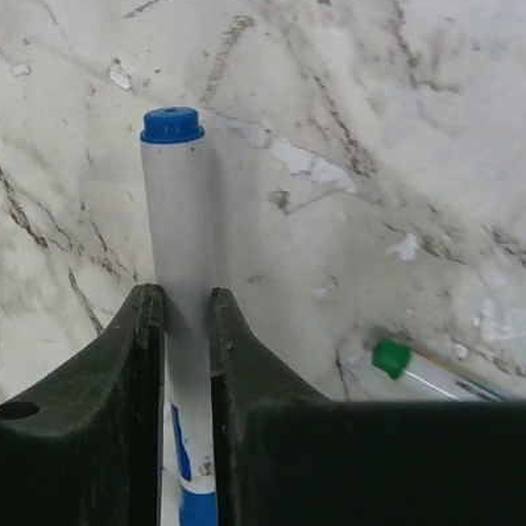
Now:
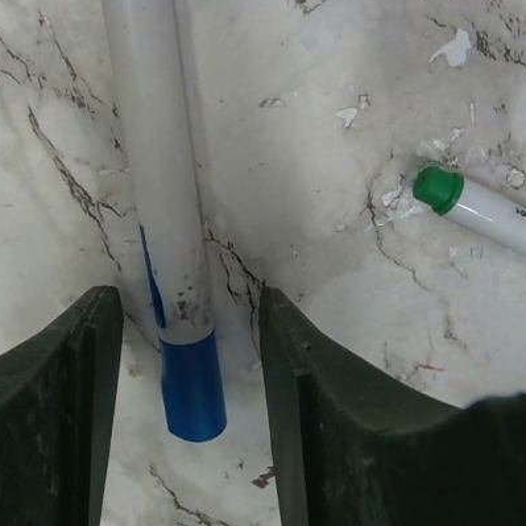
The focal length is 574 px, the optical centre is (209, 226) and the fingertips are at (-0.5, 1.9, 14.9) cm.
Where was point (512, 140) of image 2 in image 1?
[455, 321]
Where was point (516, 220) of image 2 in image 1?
[455, 390]
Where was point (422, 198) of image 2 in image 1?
[377, 365]
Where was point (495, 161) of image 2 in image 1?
[441, 336]
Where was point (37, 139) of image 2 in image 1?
[74, 292]
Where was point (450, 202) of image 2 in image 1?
[400, 370]
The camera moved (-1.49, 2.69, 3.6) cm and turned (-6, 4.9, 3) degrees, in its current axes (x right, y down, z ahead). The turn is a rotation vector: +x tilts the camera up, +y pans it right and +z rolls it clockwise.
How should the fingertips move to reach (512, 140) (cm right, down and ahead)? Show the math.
Same point in image 1: (455, 321)
Lens distortion: small
Corrected for the turn = (455, 321) rotated by (6, -4.9, -3) degrees = (399, 247)
Disparity in x = 399 - 512 = -113 px
Pixels from centre = 399 - 209 = 190 px
Depth = (focal length · move right - pixels from centre · move ahead) / disparity = (574 · (-1.49) - 190 · 3.6) / (-113) = (-855.26 - 684) / (-113) = -1539.26 / (-113) = 13.6 cm
Right of the camera = (x - centre x) · depth / focal length = (512 - 209) · 13.6 / 574 = 7.2 cm
Down from the camera = (y - centre y) · depth / focal length = (140 - 226) · 13.6 / 574 = -2.0 cm
From the fingertips = (right, down, depth) - fingertips = (7.2, -2.0, 13.6) - (-0.5, 1.9, 14.9) = (7.7, -3.9, -1.3) cm
Between the fingers? no
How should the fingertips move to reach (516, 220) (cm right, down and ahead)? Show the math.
Same point in image 1: (455, 390)
Lens distortion: small
Corrected for the turn = (455, 390) rotated by (6, -4.9, -3) degrees = (400, 311)
Disparity in x = 400 - 516 = -116 px
Pixels from centre = 400 - 209 = 191 px
Depth = (focal length · move right - pixels from centre · move ahead) / disparity = (574 · (-1.49) - 191 · 3.6) / (-116) = (-855.26 - 687.6) / (-116) = -1542.86 / (-116) = 13.3 cm
Right of the camera = (x - centre x) · depth / focal length = (516 - 209) · 13.3 / 574 = 7.1 cm
Down from the camera = (y - centre y) · depth / focal length = (220 - 226) · 13.3 / 574 = -0.1 cm
From the fingertips = (right, down, depth) - fingertips = (7.1, -0.1, 13.3) - (-0.5, 1.9, 14.9) = (7.6, -2.0, -1.6) cm
Between the fingers? no
